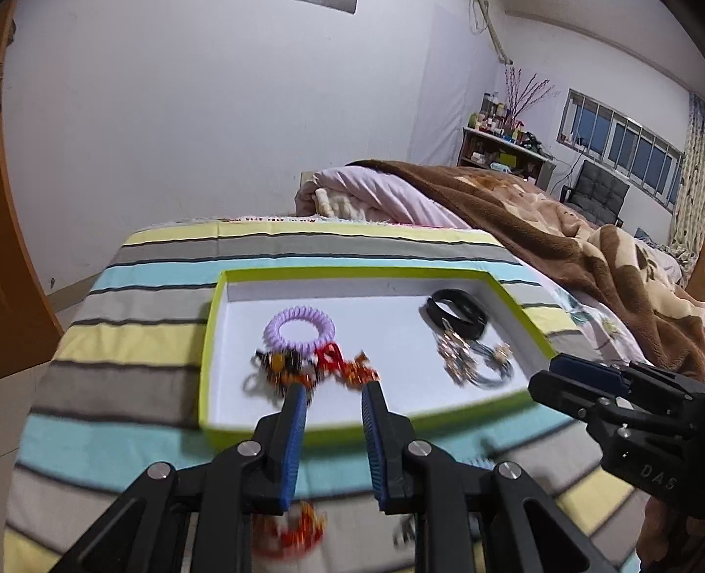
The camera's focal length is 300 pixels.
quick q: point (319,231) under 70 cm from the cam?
Yes.
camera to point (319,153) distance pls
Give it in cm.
138.1 cm.
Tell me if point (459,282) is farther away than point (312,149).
No.
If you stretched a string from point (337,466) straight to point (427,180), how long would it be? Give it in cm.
70.5 cm.
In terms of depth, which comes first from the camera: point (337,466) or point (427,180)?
Point (337,466).
